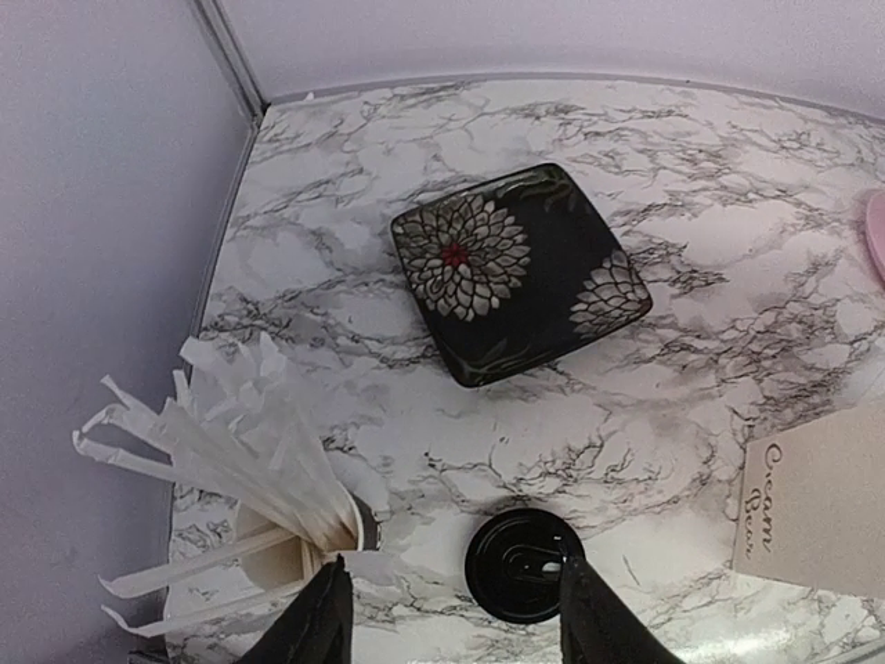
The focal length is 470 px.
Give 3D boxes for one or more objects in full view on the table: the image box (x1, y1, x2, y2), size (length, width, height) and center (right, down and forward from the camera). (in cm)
black floral square plate: [391, 165, 653, 387]; [19.3, 19.1, 2.4]; [6.9, -6.1, 42.6] cm

